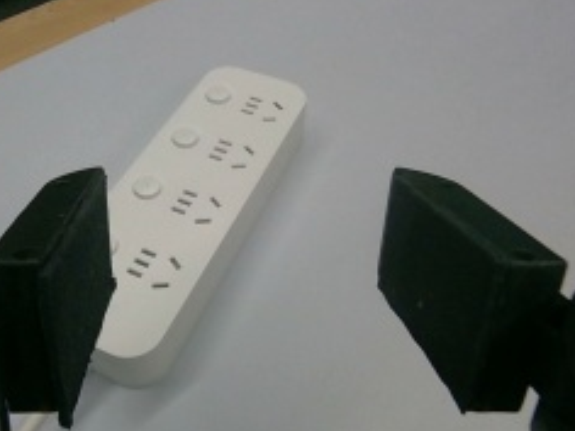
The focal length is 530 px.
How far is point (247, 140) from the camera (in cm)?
29.8
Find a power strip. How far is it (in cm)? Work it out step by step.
Location: (201, 215)
Opposite edges: (118, 183), (234, 250)
Size in pixels = √((234 - 118)² + (250 - 183)²) = 134 px
Physical size ≈ 7.0 cm
Depth = focal length · physical size / size in pixels = 530 · 7.0 / 134 = 27.7 cm
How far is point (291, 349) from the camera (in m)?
0.257
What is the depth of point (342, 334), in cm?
26.1
